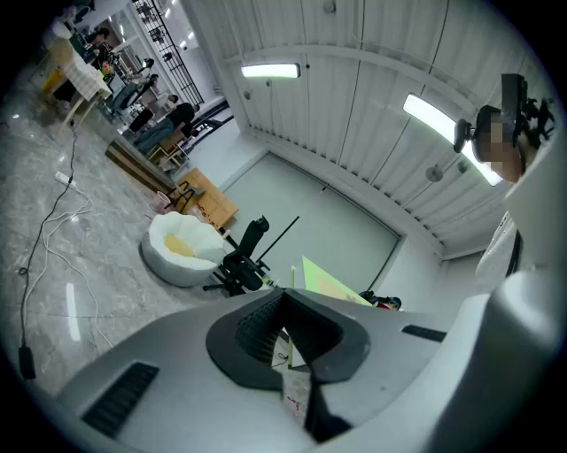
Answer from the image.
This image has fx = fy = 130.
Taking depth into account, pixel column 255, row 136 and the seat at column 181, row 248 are 3.06 metres apart.
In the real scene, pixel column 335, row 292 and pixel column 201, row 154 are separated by 4.19 metres, point to point.
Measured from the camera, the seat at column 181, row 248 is 1.08 metres away.
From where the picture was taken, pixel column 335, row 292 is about 0.19 metres away.
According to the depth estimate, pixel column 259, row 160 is 2.89 metres from the camera.
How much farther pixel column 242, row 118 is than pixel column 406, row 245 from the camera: 1.14 metres.
